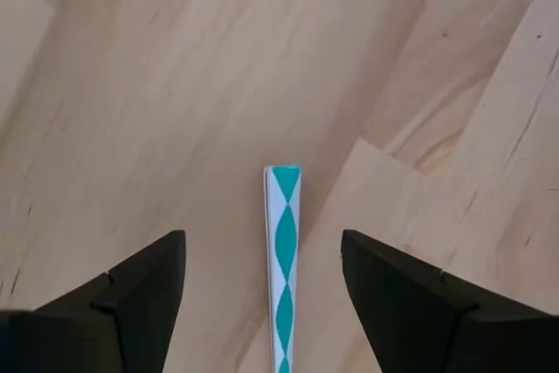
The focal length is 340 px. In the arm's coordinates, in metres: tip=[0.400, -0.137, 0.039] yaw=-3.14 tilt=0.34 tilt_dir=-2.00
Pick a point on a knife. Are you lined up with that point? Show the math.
Knife: at (283, 258)
Where the gripper would land: (243, 228)
Error right in the picture ~ 0.016 m
Error up in the picture ~ -0.012 m
Picture right, in the arm's axes = (cos(yaw), sin(yaw)) = (cos(-3.14), sin(-3.14)) = (-1.000, -0.002)
Picture up, in the arm's axes = (-sin(yaw), cos(yaw)) = (0.002, -1.000)
Move = error right * picture right + error up * picture up = 0.016 * (-1.000, -0.002) + (-0.012) * (0.002, -1.000) = (-0.016, 0.012) m
Target = tip + move = (0.400, -0.137) + (-0.016, 0.012) = (0.384, -0.125) m
Length of the move = sqrt((-0.016)**2 + 0.012**2) = 0.02000 m
Lined up (within 0.02 m)? 0.02000 >= 0.02, so no
